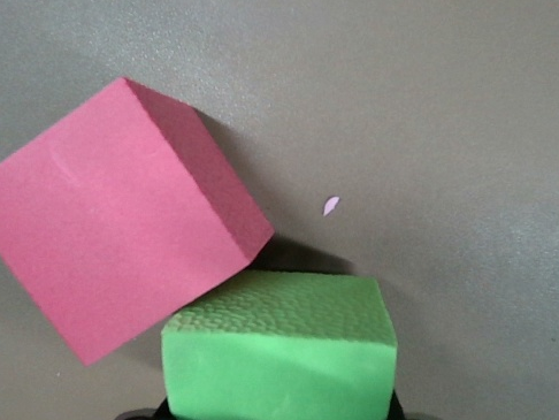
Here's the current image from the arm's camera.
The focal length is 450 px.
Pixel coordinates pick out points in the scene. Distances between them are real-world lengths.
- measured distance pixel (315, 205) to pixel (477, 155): 2.6 inches.
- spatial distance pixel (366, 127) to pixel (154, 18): 3.6 inches.
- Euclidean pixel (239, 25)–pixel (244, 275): 3.7 inches.
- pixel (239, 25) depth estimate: 6.9 inches.
